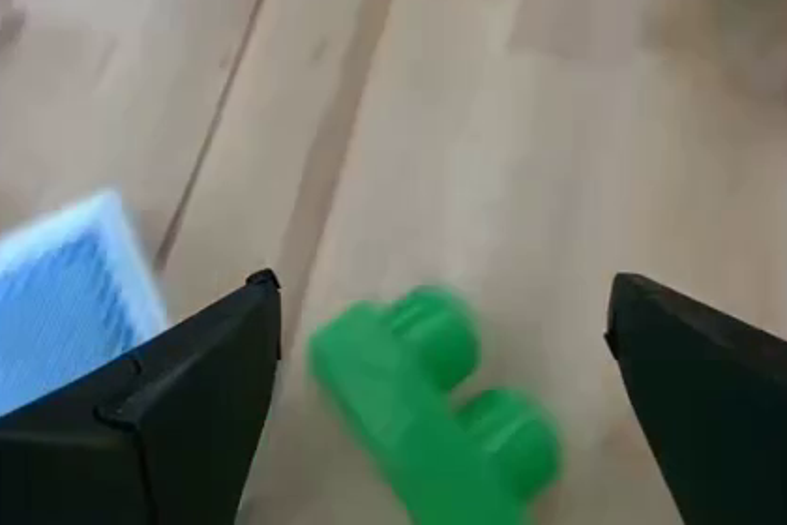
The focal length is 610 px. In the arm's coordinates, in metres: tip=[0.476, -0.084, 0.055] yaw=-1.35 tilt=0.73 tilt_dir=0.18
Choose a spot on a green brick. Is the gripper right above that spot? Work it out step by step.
Green brick: pixel (430, 402)
Going straight down, the gripper lands at: (434, 335)
Error right in the image ≈ -0.002 m
Error up in the image ≈ -0.015 m
Image right, in the arm's axes = (cos(yaw), sin(yaw)) = (cos(-1.35), sin(-1.35)) = (0.219, -0.976)
Image up, in the arm's axes = (-sin(yaw), cos(yaw)) = (0.976, 0.219)
Move = error right · image right + error up · image up = -0.002 · (0.219, -0.976) + (-0.015) · (0.976, 0.219) = (-0.015, -0.001) m
Goal = tip + move = (0.476, -0.084) + (-0.015, -0.001) = (0.461, -0.085) m
Distance to move = √((-0.015)² + (-0.001)²) = 0.015 m
Lined up (within 0.02 m)? 0.015 < 0.02, so yes
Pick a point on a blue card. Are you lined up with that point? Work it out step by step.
Blue card: pixel (29, 310)
Going straight down, the gripper lands at: (434, 335)
Error right in the image ≈ -0.106 m
Error up in the image ≈ 0.008 m
Image right, in the arm's axes = (cos(yaw), sin(yaw)) = (cos(-1.35), sin(-1.35)) = (0.219, -0.976)
Image up, in the arm's axes = (-sin(yaw), cos(yaw)) = (0.976, 0.219)
Move = error right · image right + error up · image up = -0.106 · (0.219, -0.976) + 0.008 · (0.976, 0.219) = (-0.015, 0.105) m
Goal = tip + move = (0.476, -0.084) + (-0.015, 0.105) = (0.461, 0.021) m
Distance to move = √((-0.015)² + 0.105²) = 0.106 m
Lined up (within 0.02 m)? 0.106 ≥ 0.02, so no
